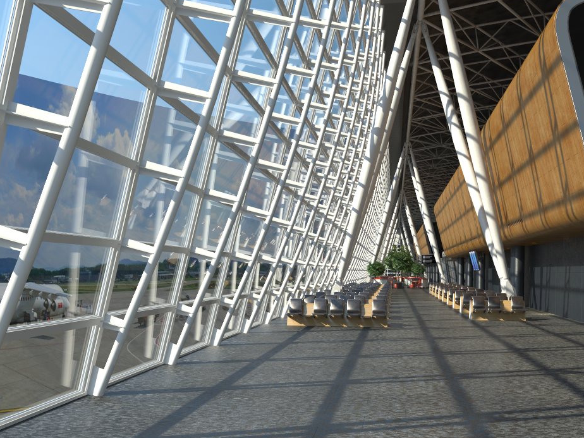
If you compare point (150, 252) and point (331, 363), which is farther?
point (331, 363)

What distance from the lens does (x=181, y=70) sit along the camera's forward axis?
8.79m

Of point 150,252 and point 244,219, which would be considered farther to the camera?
point 244,219

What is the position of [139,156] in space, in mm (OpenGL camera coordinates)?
(-2109, 850, -7914)

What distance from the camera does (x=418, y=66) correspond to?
121 feet

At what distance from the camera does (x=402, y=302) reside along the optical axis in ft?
102

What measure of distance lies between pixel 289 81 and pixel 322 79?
404 cm

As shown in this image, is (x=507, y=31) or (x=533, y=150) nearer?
(x=533, y=150)

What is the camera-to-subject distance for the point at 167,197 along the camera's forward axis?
9.27 m

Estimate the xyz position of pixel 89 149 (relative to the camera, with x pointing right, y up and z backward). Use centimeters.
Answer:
(-237, 80, -671)

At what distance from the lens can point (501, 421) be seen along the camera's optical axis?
635 cm

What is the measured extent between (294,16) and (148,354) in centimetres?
662

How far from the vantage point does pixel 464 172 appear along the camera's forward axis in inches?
1059

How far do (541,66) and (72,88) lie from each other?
12795 millimetres

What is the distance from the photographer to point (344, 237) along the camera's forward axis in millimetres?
38311

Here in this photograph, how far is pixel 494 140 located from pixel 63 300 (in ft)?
63.0

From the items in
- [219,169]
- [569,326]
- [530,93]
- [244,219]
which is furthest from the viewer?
[569,326]

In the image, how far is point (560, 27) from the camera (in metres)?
13.8

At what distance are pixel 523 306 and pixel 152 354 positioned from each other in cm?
1463

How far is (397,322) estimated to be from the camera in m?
18.9

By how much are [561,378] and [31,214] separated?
8.30 meters

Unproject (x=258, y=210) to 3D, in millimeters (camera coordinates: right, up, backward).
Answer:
(-774, 194, -13171)

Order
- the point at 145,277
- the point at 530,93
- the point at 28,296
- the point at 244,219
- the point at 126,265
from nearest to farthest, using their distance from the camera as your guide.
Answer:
the point at 28,296 → the point at 145,277 → the point at 126,265 → the point at 244,219 → the point at 530,93
